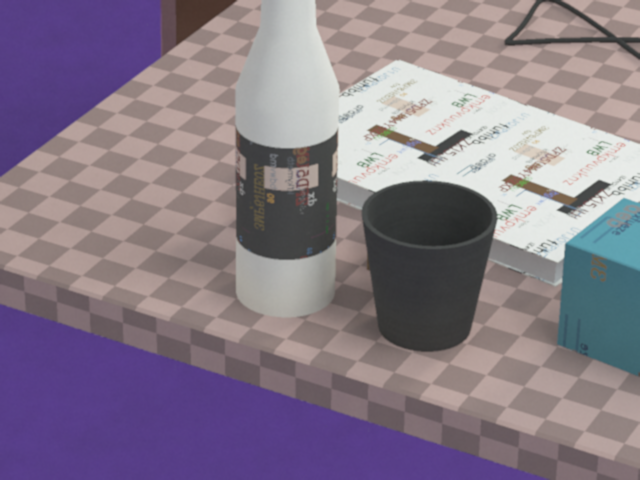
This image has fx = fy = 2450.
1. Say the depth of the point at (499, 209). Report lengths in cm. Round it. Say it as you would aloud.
One hundred fifty-four centimetres
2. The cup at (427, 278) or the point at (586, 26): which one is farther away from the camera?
The point at (586, 26)
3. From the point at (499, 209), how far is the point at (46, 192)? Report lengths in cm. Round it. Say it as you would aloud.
Twenty-nine centimetres
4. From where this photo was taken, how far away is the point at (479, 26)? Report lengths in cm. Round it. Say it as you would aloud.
One hundred eighty centimetres
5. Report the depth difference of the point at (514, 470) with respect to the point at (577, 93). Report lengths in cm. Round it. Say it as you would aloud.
One hundred sixteen centimetres
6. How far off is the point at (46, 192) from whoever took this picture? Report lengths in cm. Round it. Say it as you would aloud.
One hundred fifty-eight centimetres
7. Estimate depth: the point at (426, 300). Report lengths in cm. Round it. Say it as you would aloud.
One hundred forty centimetres
